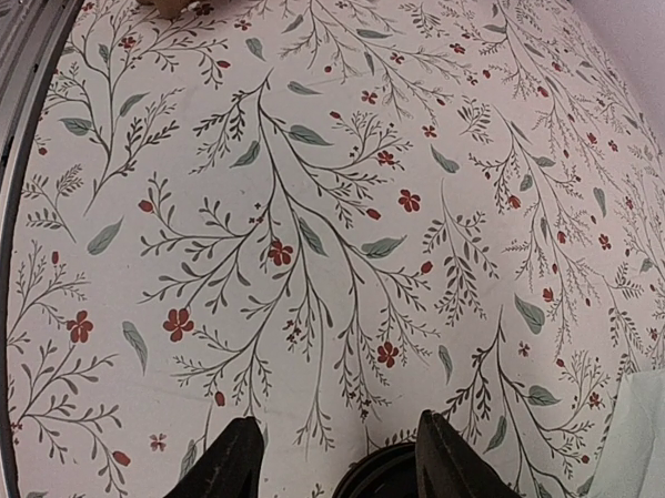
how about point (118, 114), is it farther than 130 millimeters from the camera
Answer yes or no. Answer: yes
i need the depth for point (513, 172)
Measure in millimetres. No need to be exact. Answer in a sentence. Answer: The scene depth at point (513, 172) is 286 millimeters.
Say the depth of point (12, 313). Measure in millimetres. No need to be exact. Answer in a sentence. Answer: From the lens, point (12, 313) is about 178 millimeters away.
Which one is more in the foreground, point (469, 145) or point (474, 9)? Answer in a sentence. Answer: Looking at point (469, 145) and point (474, 9), the camera sits closer to point (469, 145).
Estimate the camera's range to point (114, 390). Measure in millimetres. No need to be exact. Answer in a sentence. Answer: Point (114, 390) lies at roughly 180 millimeters from the camera.
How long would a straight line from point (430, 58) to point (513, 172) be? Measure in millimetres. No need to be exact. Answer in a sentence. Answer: The direct distance between point (430, 58) and point (513, 172) works out to 132 millimeters.
